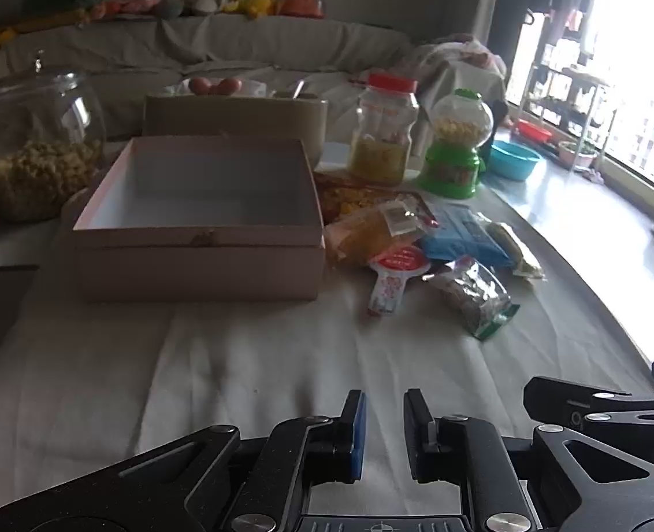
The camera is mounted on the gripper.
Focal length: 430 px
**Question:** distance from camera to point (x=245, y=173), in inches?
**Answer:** about 18.9 in

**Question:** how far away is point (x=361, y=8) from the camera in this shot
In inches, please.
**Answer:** about 80.3 in

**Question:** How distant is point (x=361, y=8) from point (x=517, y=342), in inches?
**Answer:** about 88.5 in

